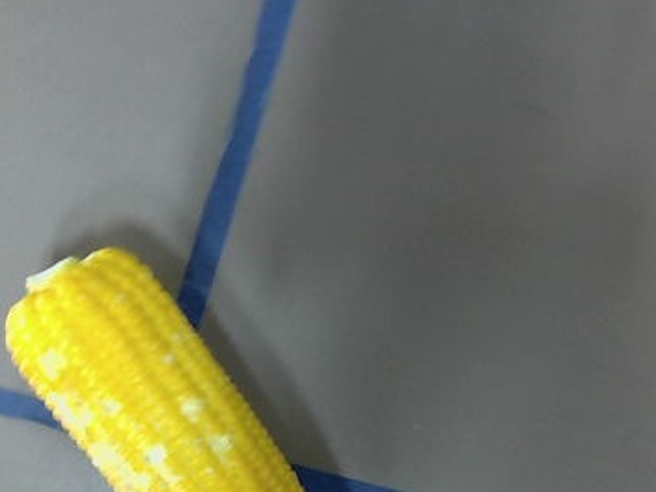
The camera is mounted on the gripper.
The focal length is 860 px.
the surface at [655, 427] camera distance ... 12.8 inches
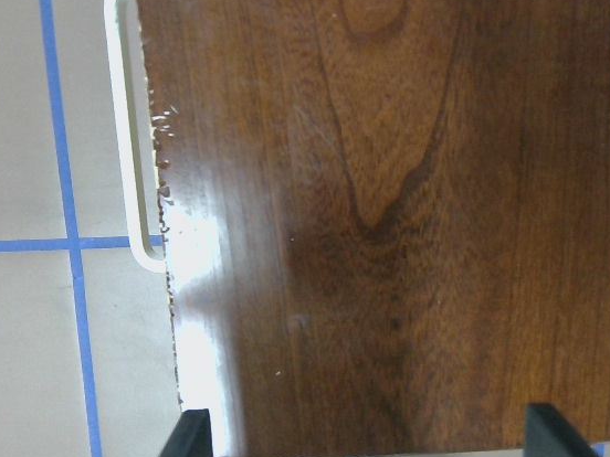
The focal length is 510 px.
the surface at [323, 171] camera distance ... 9.5 inches
